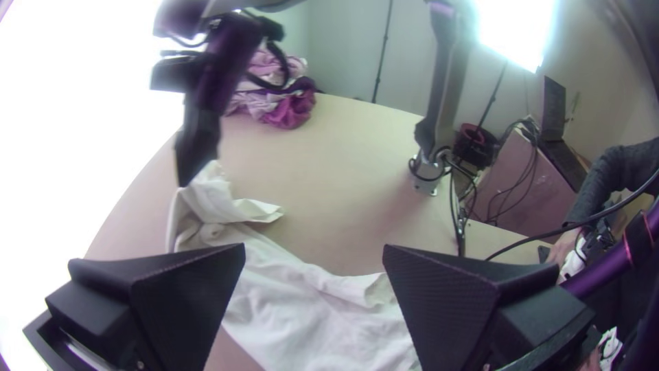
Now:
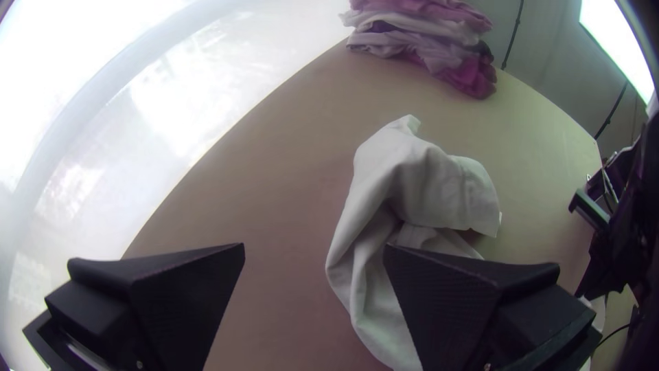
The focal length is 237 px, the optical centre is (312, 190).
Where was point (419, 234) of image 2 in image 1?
[208, 229]
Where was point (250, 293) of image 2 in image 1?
hidden
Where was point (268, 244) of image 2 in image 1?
[147, 250]
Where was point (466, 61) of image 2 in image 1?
[281, 103]
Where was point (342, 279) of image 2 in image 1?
hidden
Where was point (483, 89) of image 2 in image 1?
[293, 121]
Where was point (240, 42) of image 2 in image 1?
[130, 121]
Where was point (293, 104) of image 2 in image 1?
[161, 165]
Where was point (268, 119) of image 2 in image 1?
[147, 177]
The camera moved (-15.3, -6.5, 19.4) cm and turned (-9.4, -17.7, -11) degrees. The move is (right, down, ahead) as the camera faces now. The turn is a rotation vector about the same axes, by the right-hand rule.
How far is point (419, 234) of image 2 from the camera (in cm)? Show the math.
Same point in image 1: (208, 229)
Lens distortion: too large to triangulate
Estimated depth ≈ 21.0 cm
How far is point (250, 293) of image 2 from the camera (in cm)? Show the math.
Same point in image 1: hidden, so can't triangulate
Estimated depth ≈ 23.8 cm
